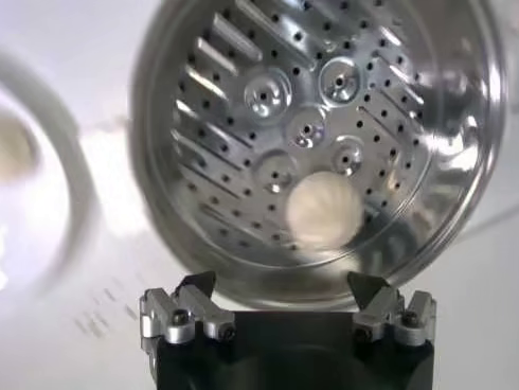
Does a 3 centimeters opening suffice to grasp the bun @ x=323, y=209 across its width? no
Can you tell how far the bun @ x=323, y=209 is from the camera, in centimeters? 32.1 centimeters
